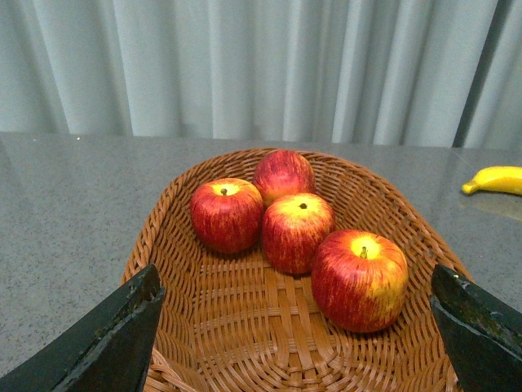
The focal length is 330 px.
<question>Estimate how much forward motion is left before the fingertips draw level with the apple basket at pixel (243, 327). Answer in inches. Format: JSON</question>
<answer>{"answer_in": 3.6}</answer>
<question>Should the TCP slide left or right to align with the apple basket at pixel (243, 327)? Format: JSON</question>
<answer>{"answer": "left"}</answer>
